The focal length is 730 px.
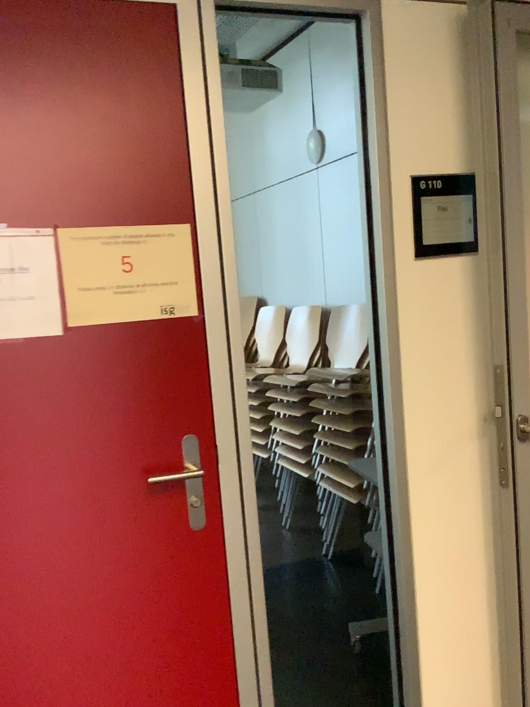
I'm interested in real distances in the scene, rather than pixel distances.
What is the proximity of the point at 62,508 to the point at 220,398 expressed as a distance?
0.43 meters

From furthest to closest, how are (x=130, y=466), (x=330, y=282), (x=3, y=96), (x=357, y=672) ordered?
(x=330, y=282) → (x=357, y=672) → (x=130, y=466) → (x=3, y=96)

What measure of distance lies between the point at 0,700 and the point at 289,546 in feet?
7.12

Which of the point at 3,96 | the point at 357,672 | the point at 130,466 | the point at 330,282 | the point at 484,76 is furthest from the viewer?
the point at 330,282

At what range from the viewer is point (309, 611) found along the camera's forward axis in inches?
127

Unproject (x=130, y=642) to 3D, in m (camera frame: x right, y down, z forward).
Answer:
(-0.31, 0.67, 1.67)

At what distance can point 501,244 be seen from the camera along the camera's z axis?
71.4 inches

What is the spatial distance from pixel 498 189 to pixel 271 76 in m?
2.52

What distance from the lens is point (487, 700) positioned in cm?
211

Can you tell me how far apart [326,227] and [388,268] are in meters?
2.27

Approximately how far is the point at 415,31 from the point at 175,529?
138cm

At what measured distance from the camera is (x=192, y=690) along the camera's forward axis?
1739 mm

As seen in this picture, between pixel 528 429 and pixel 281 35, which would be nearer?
pixel 528 429

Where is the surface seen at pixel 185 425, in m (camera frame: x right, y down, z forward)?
(-0.18, 0.17, 1.69)

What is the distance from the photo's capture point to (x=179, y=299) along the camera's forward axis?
1.66m

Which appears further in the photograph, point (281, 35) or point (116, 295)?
point (281, 35)

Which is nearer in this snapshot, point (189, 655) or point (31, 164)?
point (31, 164)

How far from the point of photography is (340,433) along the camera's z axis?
351 centimetres

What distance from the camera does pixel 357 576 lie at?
334 cm

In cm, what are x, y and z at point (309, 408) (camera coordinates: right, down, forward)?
(22, 28, 368)

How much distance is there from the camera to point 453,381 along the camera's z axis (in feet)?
6.54

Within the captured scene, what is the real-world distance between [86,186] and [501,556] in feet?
4.70

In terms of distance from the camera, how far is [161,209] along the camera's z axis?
1.64m
